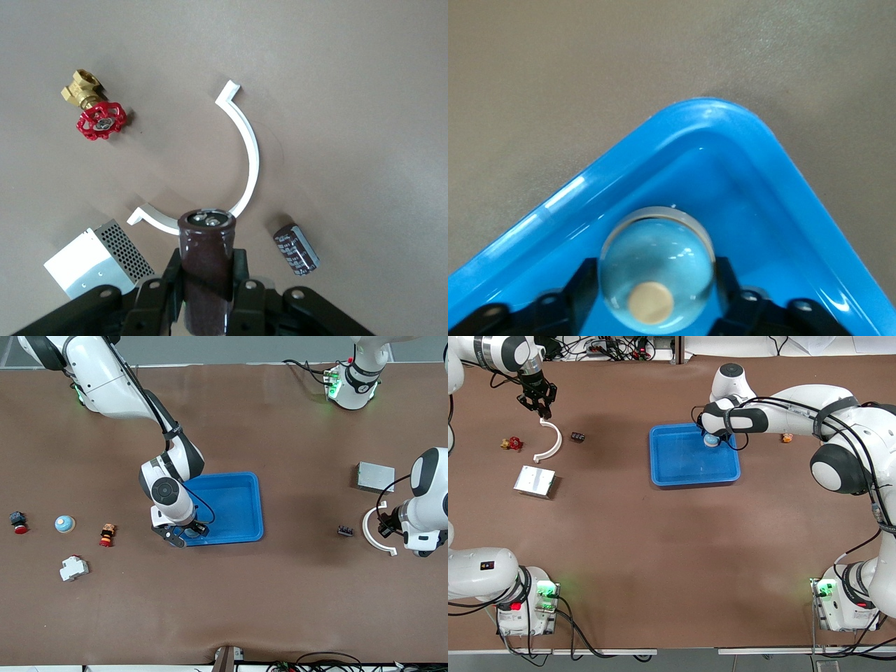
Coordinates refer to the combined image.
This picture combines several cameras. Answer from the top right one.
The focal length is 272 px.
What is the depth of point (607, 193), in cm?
13.2
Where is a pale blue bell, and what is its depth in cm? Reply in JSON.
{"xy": [655, 269], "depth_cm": 12.3}
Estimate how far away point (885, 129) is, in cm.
14.6
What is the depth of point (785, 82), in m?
0.145
